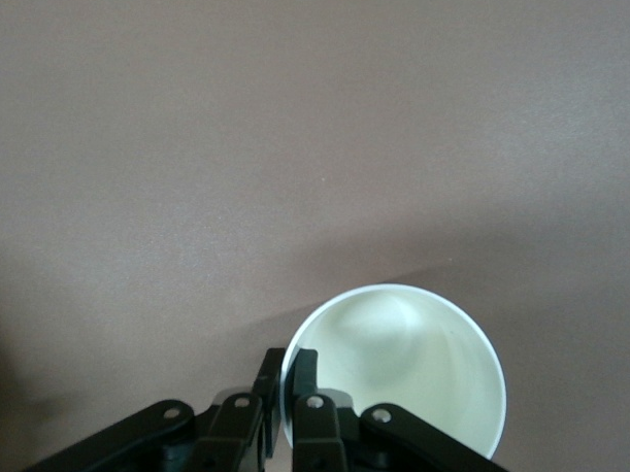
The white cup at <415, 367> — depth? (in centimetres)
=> Approximately 20.3 cm
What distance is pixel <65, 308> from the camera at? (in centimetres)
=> Approximately 22.8 cm
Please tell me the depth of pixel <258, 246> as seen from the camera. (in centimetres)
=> Approximately 22.4 cm
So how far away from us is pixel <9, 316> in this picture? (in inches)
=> Approximately 9.0 in
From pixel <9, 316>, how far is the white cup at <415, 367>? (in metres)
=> Approximately 0.230 m
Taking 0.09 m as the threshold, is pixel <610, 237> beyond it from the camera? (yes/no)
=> Yes
